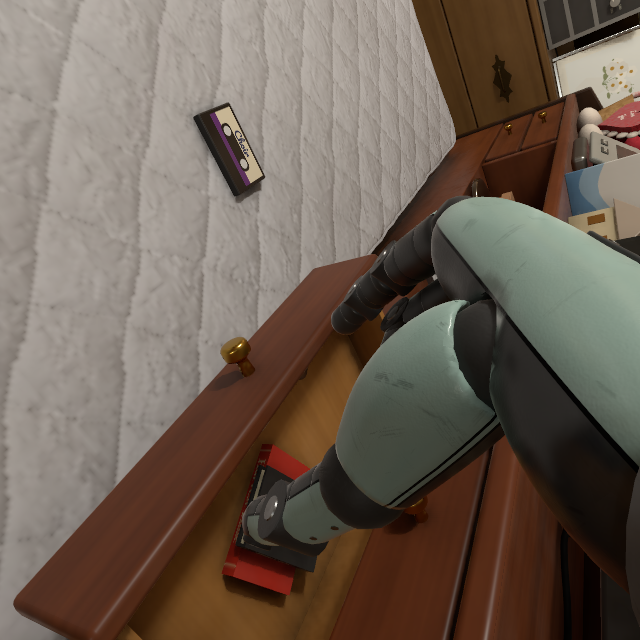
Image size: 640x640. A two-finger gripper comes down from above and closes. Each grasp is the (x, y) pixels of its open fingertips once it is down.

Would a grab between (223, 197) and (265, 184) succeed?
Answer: No

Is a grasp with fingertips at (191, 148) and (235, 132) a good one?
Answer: No

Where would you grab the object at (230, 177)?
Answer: [[243, 126], [257, 194]]

